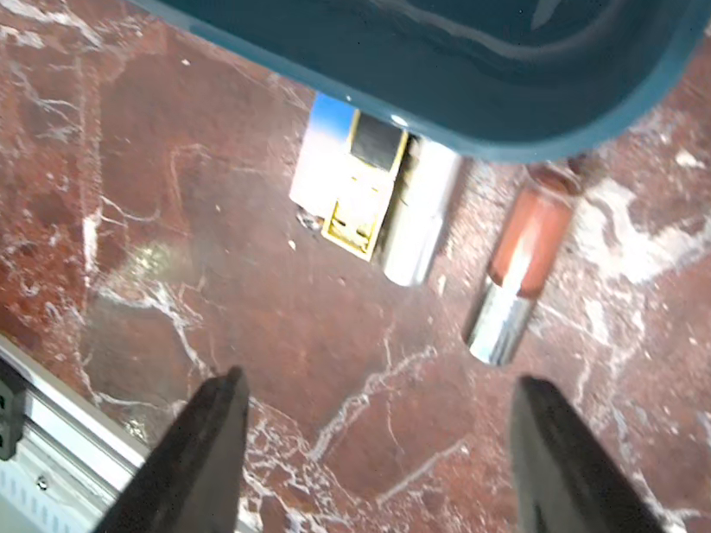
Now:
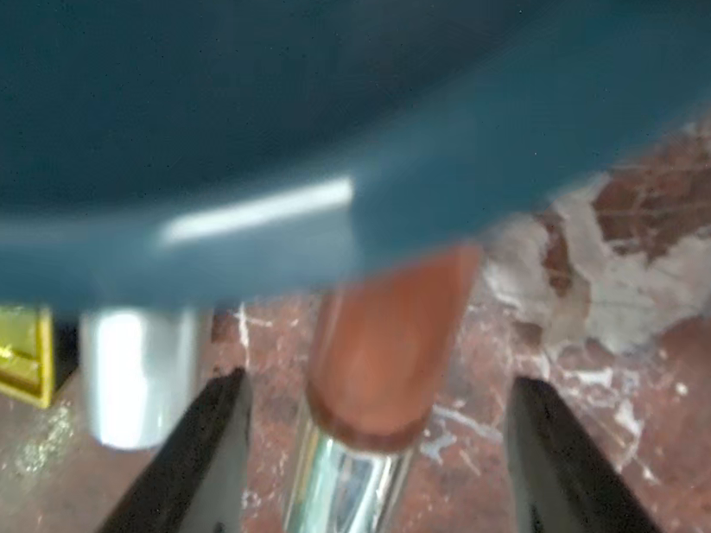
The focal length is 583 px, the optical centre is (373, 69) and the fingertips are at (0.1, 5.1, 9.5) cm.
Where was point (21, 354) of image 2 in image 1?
[360, 234]
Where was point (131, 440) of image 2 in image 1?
[403, 281]
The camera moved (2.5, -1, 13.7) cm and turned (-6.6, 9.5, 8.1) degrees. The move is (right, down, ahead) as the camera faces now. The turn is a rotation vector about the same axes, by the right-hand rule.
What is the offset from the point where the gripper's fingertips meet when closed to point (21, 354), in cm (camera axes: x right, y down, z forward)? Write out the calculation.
Same point in image 1: (360, 234)
Lens distortion: small
Corrected for the turn = (360, 234) rotated by (6.6, -9.5, -8.1) degrees = (282, 172)
Parallax in x = 282 − 21 = 261 px
Pixels from centre = 282 − 373 = -91 px
Depth = (focal length × move right − pixels from centre × move ahead) ÷ parallax = (583 × 2.5 − (-91) × 13.7) ÷ 261 = (1457.5 − (-1246.7)) ÷ 261 = 2704.2 ÷ 261 = 10.4 cm
Right of the camera ≈ -6.3 cm
Down from the camera ≈ 4.7 cm
From the fingertips = (right, down, depth) − fingertips = (-6.3, 4.7, 10.4) − (0.1, 5.1, 9.5) = (-6.4, -0.4, 0.9) cm
Is that point where the fingertips would close? no
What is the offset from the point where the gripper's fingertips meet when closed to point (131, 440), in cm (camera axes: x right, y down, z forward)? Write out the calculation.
Same point in image 1: (403, 281)
Lens distortion: small
Corrected for the turn = (403, 281) rotated by (6.6, -9.5, -8.1) degrees = (331, 209)
Parallax in y = 209 − 440 = -231 px
Pixels from centre = 209 − 69 = 140 px
Depth = (focal length × move down − pixels from centre × move ahead) ÷ parallax = (583 × (-1) − 140 × 13.7) ÷ (-231) = (-583 − 1918) ÷ (-231) = -2501 ÷ (-231) = 10.8 cm
Right of the camera ≈ -4.5 cm
Down from the camera ≈ 6.4 cm
From the fingertips = (right, down, depth) − fingertips = (-4.5, 6.4, 10.8) − (0.1, 5.1, 9.5) = (-4.6, 1.3, 1.3) cm
Is that point where the fingertips would close? maybe
